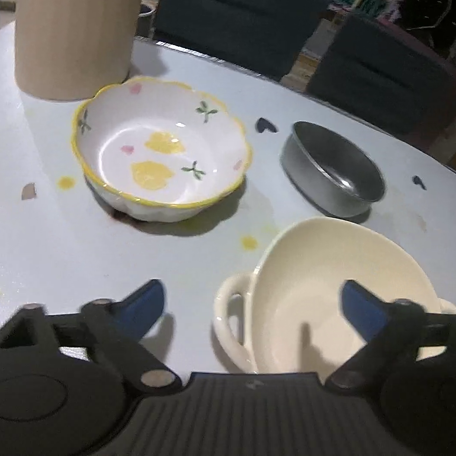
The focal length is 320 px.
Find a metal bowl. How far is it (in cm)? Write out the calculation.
Position in the image: (339, 195)
Opposite edges: (289, 136), (370, 204)
Apparent size = sqrt((370 - 289)^2 + (204 - 136)^2) = 106 px
Physical size: about 10.3 cm
Depth = focal length * physical size / apparent size = 320 * 10.3 / 106 = 31.1 cm
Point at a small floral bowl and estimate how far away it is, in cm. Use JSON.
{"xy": [161, 150], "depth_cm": 28.1}
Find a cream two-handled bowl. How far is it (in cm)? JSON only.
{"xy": [296, 326], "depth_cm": 23.4}
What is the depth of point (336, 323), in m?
0.249
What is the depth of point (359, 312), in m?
0.118
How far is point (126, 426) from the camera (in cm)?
4.4
